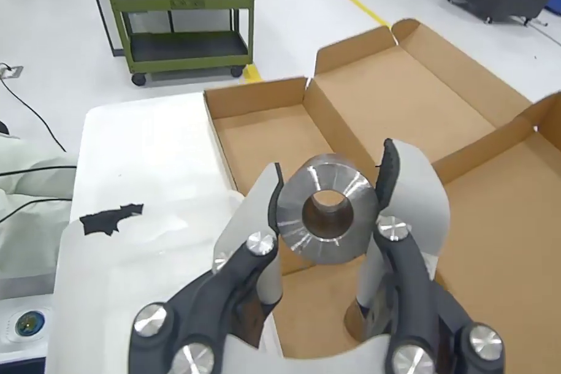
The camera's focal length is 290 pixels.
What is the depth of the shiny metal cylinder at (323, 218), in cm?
10.7
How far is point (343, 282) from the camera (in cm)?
39.4
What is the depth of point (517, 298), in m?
0.29
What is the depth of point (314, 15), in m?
2.39
